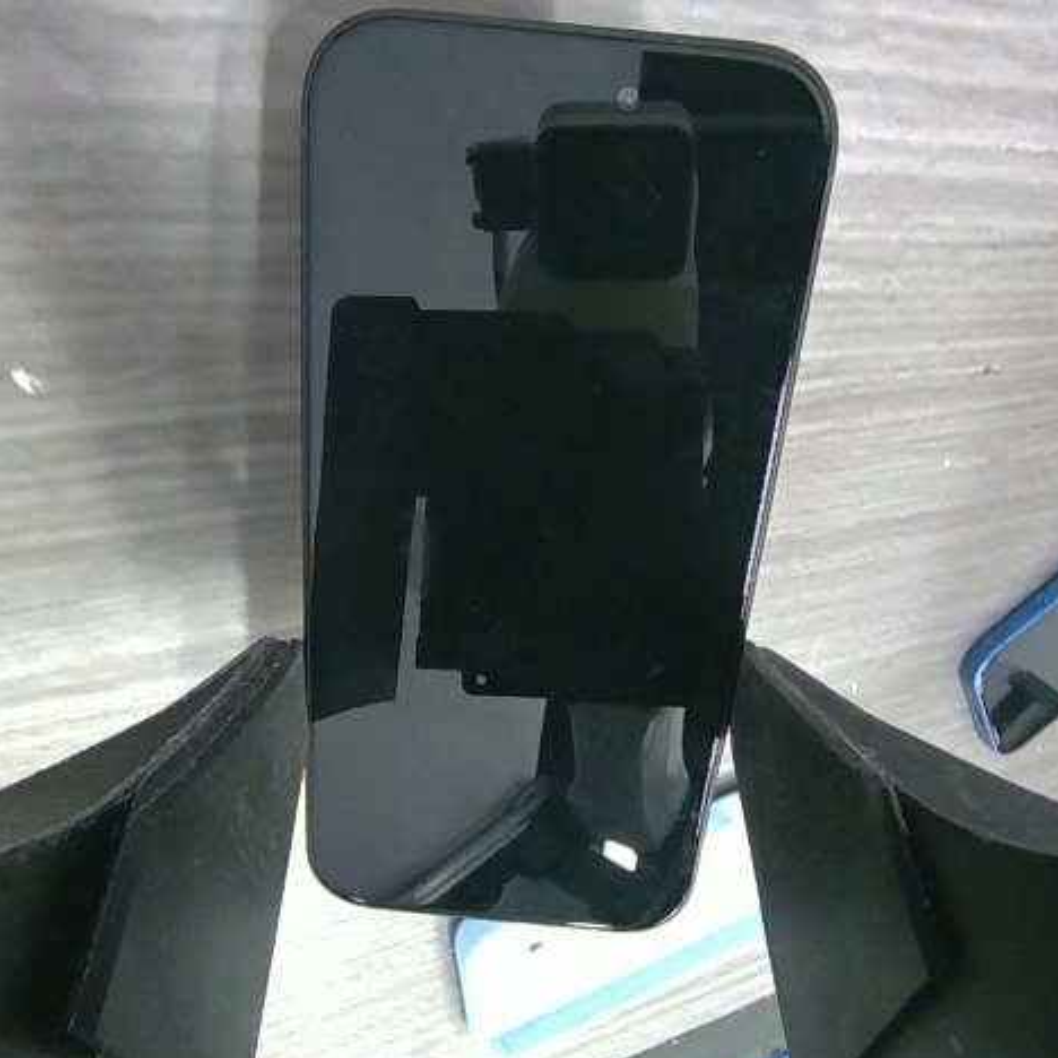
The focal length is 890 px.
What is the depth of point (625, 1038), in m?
0.335
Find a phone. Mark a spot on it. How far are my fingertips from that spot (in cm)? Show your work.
Where the fingertips would meet: at (520, 656), depth ≈ 14.9 cm
Phone: at (561, 220), depth ≈ 12.1 cm
Ahead = object depth - fingertip depth = 12.1 - 14.9 = -2.8 cm
Right of the fingertips ≈ 0.6 cm
Down from the fingertips ≈ -6.3 cm
Distance = sqrt(ahead^2 + right^2 + down^2) = sqrt((-2.8)^2 + 0.6^2 + (-6.3)^2) = 6.9 cm
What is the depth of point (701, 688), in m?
0.146
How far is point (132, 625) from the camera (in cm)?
16.0
